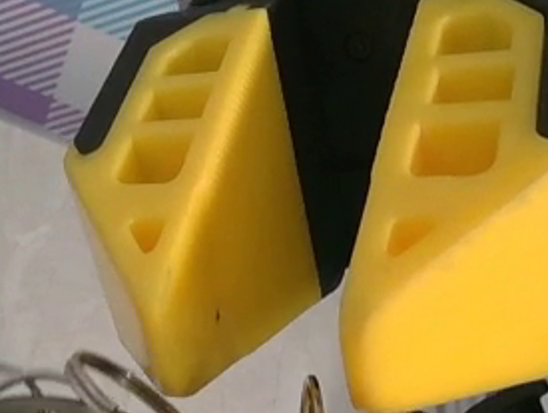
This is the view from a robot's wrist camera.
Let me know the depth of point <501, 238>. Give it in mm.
85 millimeters
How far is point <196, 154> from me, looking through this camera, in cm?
11 centimeters
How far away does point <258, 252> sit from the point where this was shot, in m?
0.12 meters
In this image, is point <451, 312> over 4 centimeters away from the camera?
yep
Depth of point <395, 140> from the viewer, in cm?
10 centimeters
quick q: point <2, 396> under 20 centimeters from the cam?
nope
